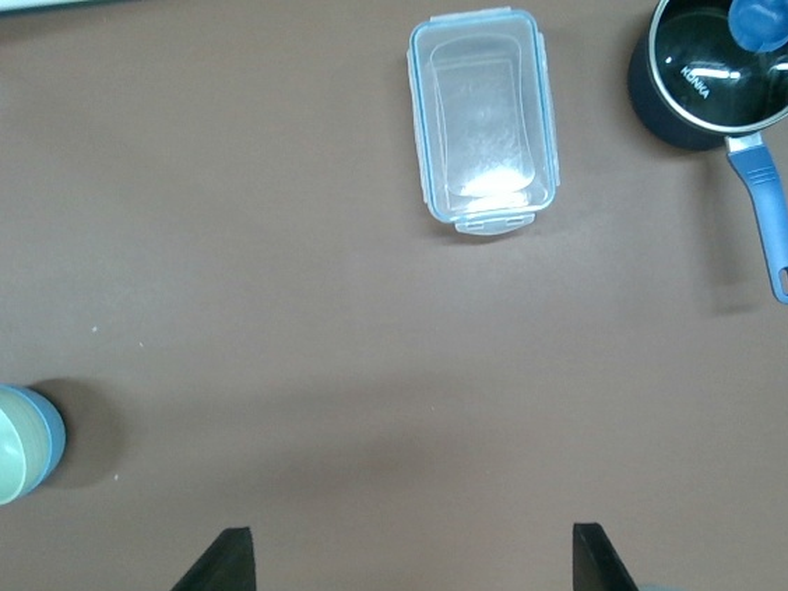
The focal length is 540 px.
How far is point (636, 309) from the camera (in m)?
0.624
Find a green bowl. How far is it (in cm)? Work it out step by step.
Pixel: (16, 444)
Opposite edges: (33, 391), (33, 491)
Size in pixels = 491 - 391 = 100 px
Actual size ≈ 11.0 cm
Depth = focal length × actual size / size in pixels = 540 × 11.0 / 100 = 59.4 cm
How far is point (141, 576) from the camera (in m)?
0.669
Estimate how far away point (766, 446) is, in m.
0.632
